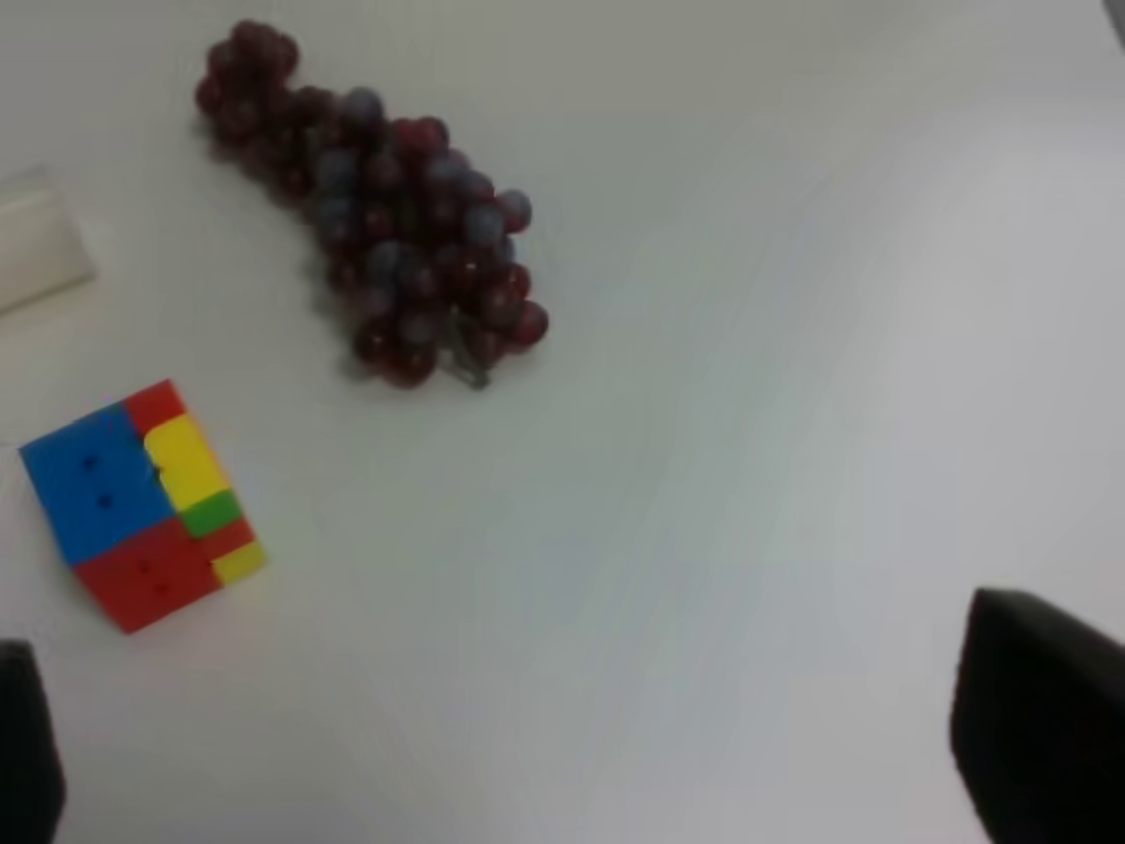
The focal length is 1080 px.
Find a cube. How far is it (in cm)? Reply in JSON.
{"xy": [153, 535], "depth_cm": 35.5}
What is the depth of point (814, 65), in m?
0.552
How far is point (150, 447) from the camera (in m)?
0.364
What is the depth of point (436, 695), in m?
0.377
